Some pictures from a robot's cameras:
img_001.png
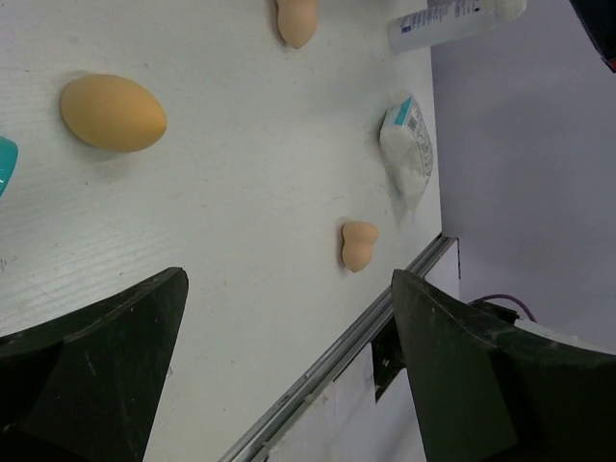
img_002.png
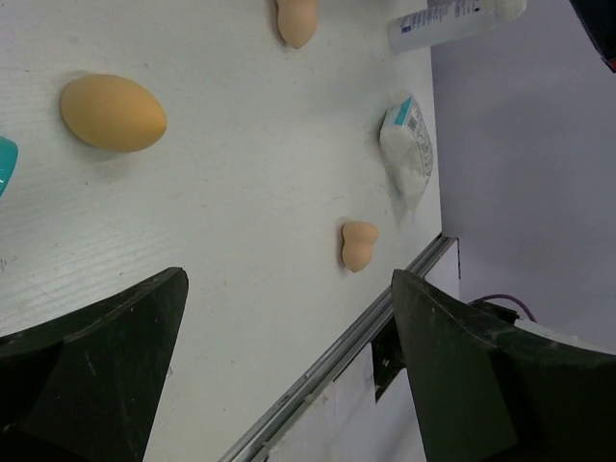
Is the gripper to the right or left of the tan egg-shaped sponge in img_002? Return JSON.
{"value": "right"}

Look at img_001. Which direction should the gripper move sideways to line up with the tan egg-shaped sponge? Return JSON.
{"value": "left"}

